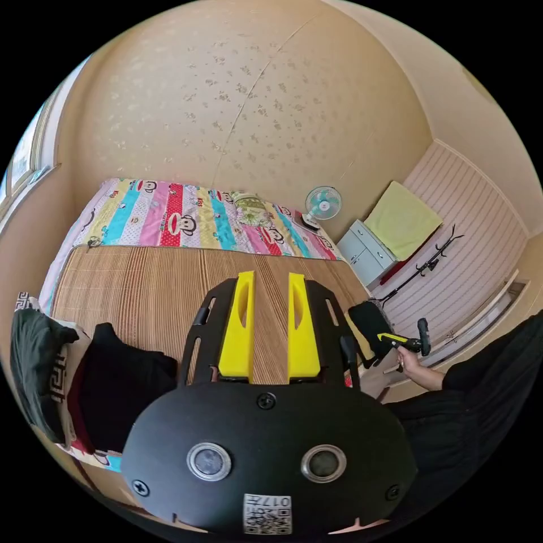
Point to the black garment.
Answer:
[370, 322]

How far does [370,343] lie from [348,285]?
0.526m

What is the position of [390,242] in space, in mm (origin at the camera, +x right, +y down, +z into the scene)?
(1674, -491, 1883)

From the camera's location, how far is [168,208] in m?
0.814

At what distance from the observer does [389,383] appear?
1.500 metres

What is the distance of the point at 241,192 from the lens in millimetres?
1257

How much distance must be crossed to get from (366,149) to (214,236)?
1.853 metres

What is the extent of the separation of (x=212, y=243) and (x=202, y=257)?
0.408 ft

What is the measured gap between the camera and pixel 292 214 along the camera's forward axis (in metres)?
1.593

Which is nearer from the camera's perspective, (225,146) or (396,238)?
(225,146)

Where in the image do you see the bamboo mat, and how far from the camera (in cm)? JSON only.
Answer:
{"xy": [141, 283], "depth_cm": 50.0}

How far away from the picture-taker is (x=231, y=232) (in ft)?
3.123

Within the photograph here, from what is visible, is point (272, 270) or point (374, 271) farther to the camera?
point (374, 271)

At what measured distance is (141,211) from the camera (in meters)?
0.700

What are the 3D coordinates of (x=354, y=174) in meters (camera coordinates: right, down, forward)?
(0.965, -1.210, 1.511)

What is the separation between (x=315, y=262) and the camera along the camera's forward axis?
1.182 meters

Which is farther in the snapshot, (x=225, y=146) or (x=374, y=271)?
(x=374, y=271)

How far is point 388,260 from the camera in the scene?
1813 millimetres

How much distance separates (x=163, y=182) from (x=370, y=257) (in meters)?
2.547
